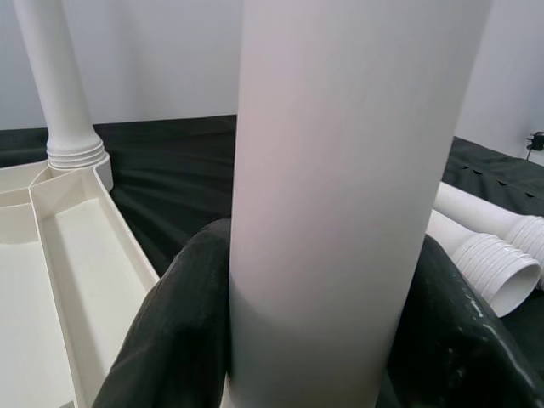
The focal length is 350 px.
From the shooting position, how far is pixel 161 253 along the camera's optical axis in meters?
0.299

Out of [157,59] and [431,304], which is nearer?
[431,304]

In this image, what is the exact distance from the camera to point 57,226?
1.059 feet

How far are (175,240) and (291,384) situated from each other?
27.3 cm

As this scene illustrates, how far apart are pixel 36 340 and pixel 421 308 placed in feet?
0.823

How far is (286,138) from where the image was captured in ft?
0.176

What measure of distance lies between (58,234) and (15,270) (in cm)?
4.6

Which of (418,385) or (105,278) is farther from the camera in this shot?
(105,278)

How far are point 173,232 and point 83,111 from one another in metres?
0.149

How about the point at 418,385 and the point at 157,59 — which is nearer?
the point at 418,385

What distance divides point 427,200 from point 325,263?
20 millimetres

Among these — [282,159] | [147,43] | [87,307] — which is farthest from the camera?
[147,43]

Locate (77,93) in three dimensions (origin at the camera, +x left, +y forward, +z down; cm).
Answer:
(18.5, 33.0, -10.1)

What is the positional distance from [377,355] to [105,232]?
309 mm

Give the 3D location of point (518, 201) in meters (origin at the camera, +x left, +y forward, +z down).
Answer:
(-0.345, 0.476, 0.005)

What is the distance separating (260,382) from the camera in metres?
0.065

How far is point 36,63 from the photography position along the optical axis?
31.0 cm

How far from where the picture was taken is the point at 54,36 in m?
0.305

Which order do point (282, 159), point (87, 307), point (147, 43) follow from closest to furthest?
1. point (282, 159)
2. point (87, 307)
3. point (147, 43)

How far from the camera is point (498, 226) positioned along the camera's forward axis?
30.6 cm

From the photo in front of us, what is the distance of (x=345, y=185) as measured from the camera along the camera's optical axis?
0.172ft

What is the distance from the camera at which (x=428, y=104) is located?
51 millimetres

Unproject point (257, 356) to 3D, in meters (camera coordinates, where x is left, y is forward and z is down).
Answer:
(0.003, 0.064, 0.029)
